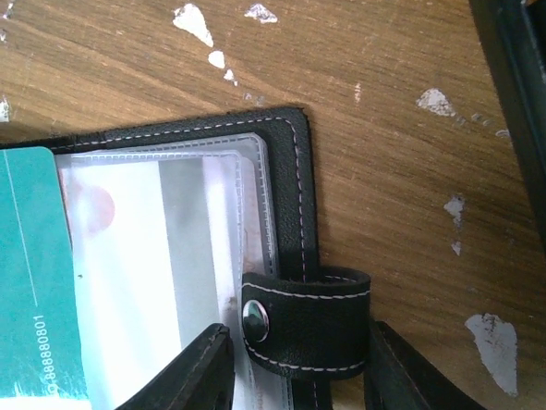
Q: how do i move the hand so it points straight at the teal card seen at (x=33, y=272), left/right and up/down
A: Translate 0.077m to the left and 0.012m up.
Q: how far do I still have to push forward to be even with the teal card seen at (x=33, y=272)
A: Close to 0.015m.
